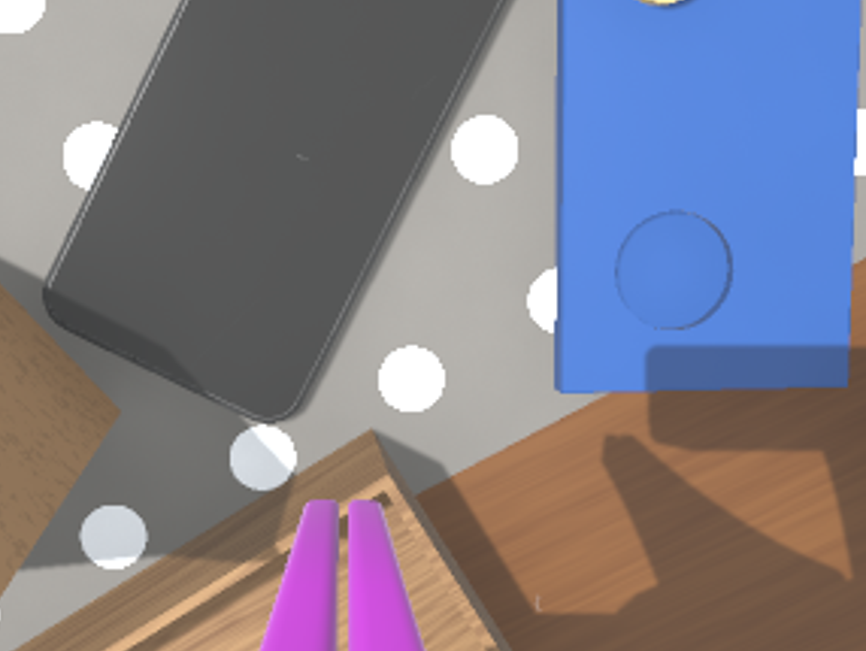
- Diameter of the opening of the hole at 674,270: 3.2 cm
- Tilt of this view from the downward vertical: 10°
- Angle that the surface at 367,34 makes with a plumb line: 90°
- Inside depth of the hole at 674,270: 0.4 cm
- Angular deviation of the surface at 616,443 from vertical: 90°
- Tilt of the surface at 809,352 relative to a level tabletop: 0°
